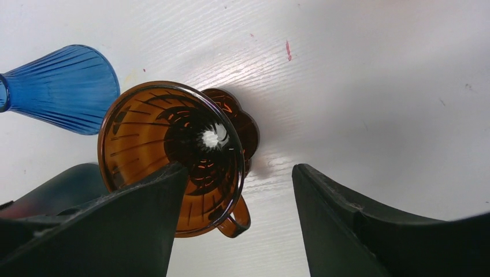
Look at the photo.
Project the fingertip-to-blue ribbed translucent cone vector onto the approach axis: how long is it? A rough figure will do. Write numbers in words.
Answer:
Ninety-two millimetres.
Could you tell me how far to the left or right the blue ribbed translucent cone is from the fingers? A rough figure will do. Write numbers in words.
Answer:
Left: one hundred sixty-one millimetres.
